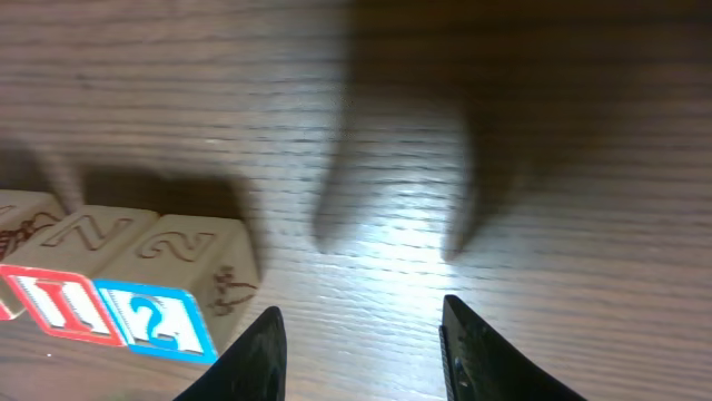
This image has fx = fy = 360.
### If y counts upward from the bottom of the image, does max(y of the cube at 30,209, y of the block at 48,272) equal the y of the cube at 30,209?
yes

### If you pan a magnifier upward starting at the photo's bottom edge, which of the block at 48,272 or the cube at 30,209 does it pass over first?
the block

